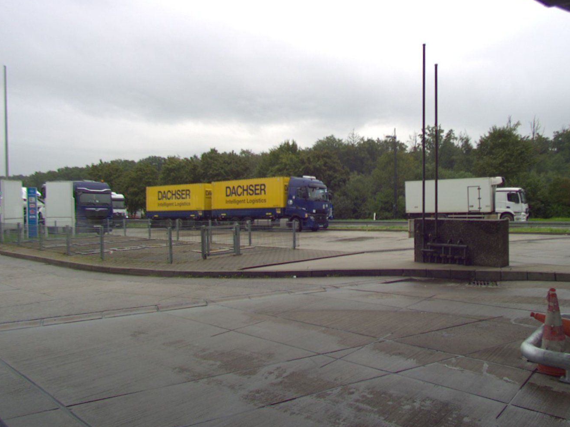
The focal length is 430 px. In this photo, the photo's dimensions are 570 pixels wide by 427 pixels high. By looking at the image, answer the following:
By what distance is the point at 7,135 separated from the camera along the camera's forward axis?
27014mm

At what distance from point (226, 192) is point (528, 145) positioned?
2995 cm

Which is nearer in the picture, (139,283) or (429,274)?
(429,274)

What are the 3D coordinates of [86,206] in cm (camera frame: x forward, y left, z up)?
(3089, 1344, 49)

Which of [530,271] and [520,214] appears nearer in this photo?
[530,271]

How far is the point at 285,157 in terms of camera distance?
55.3 m

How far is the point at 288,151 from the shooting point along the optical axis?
56572mm

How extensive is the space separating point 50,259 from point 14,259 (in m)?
3.08

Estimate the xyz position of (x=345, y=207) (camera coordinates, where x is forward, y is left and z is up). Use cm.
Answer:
(4982, -708, 73)

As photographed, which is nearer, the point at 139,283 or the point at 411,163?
the point at 139,283

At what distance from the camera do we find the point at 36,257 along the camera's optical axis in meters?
15.3

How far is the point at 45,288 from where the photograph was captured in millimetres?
9420

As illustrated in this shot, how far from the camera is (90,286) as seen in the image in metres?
9.52

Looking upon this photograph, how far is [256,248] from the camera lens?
15542mm

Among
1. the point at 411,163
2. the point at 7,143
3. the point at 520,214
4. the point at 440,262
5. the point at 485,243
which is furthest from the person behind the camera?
the point at 411,163

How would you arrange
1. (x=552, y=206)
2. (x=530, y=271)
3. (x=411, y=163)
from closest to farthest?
1. (x=530, y=271)
2. (x=552, y=206)
3. (x=411, y=163)

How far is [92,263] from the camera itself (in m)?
12.6

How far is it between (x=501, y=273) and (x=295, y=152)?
161 feet

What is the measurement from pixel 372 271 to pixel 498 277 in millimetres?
2627

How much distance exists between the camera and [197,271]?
33.9 feet

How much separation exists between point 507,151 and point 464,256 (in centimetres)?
3705

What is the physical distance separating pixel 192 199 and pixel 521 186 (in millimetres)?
30088

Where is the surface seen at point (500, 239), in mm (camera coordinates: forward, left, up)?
(9099, -4758, -567)
